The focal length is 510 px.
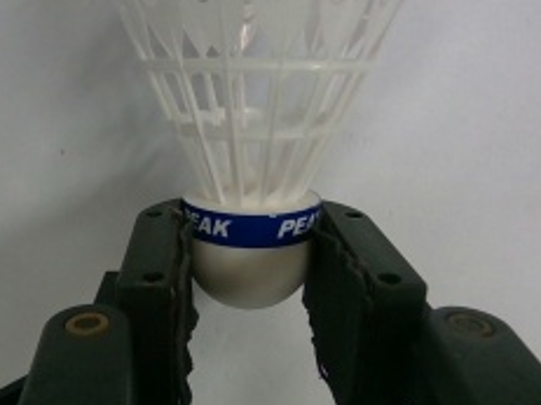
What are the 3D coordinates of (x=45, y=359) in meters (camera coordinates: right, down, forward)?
(-0.028, 0.020, 0.059)

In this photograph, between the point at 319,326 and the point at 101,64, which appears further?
the point at 101,64

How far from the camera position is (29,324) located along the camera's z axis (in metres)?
0.116

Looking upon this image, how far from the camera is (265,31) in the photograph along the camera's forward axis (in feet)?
0.239

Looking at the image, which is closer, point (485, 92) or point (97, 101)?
point (97, 101)

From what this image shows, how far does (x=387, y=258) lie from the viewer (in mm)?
82

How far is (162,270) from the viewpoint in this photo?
0.249 feet

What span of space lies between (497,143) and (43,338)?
132 mm

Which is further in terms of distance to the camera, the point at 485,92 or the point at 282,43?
the point at 485,92

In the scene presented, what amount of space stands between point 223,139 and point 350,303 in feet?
0.107

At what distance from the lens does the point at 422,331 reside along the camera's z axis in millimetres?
75

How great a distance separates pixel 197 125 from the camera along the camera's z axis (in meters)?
0.080

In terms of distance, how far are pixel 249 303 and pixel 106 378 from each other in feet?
0.135

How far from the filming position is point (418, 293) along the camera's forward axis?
75 mm

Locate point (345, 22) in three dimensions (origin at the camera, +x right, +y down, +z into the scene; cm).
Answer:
(1.0, -2.5, 7.5)

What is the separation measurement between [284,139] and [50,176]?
6.4cm

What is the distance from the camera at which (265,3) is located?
71 millimetres
